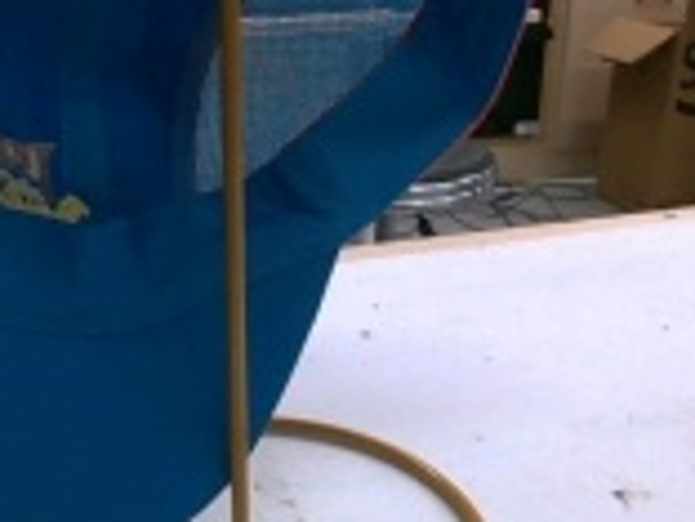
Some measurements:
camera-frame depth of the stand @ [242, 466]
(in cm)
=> 27.9 cm or so.
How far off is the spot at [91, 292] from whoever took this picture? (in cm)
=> It's 25.4 cm away.
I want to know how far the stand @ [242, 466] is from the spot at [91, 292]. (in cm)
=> roughly 6.8 cm
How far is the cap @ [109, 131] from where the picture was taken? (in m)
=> Looks like 0.278 m.
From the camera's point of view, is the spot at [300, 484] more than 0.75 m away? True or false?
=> false
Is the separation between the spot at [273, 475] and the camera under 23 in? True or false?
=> true
